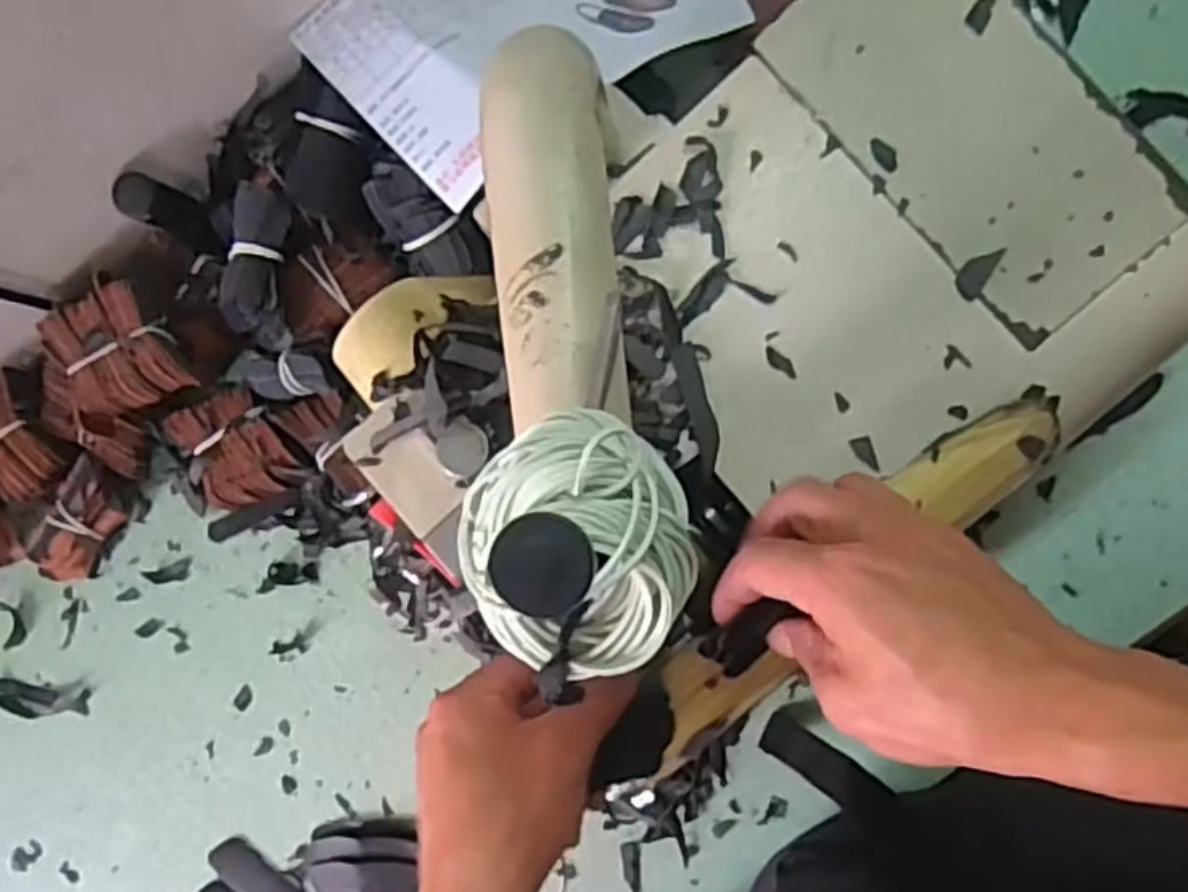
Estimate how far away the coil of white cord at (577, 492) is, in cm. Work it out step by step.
Opposite edges: (581, 407), (581, 685)
True span ≈ 7.1 cm
Span in pixels = 685 - 407 = 278 px
Focal length ≈ 920 px
Distance from the camera = focal length · true span / span in pixels = 920 · 7.1 / 278 = 23.5 cm
